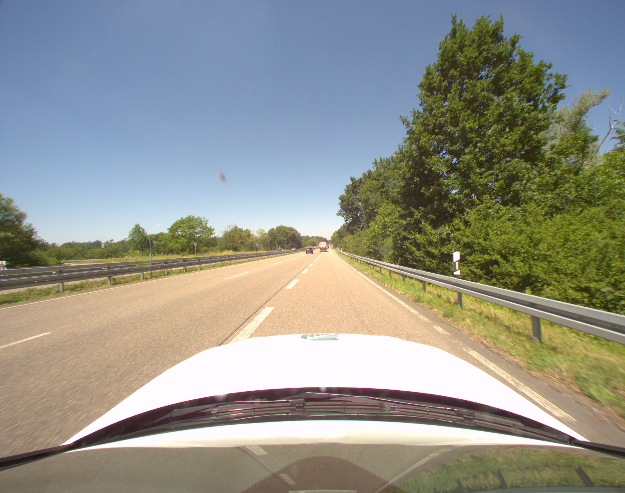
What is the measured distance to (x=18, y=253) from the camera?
27.2 meters

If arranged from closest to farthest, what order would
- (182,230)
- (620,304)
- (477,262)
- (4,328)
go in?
(4,328) < (620,304) < (477,262) < (182,230)

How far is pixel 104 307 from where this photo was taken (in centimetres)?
654

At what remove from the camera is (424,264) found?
35.0ft

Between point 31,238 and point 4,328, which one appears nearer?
point 4,328

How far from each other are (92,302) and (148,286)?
3094 millimetres

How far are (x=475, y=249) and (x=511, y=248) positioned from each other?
3.50 ft

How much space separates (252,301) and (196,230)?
2152 inches

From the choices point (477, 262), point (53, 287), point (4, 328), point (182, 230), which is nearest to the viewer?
point (4, 328)

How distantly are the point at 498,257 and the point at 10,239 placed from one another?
45.2 meters

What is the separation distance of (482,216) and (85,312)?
12.4 m

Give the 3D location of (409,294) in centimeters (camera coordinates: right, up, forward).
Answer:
(282, -150, 715)

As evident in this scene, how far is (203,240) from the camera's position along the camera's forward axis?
49867 mm

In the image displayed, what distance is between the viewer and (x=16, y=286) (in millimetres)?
7644

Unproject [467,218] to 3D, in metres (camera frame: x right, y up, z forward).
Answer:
(5.33, 0.93, 8.28)

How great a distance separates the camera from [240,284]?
34.4 ft

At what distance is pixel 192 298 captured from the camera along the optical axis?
7572 millimetres

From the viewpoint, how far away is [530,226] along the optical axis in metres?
6.56

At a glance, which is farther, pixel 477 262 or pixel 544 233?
pixel 477 262

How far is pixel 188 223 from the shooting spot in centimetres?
4964

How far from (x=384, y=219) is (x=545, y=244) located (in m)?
13.0

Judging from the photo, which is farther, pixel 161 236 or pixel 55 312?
pixel 161 236

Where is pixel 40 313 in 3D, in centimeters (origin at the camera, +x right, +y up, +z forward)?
(-701, -172, 593)
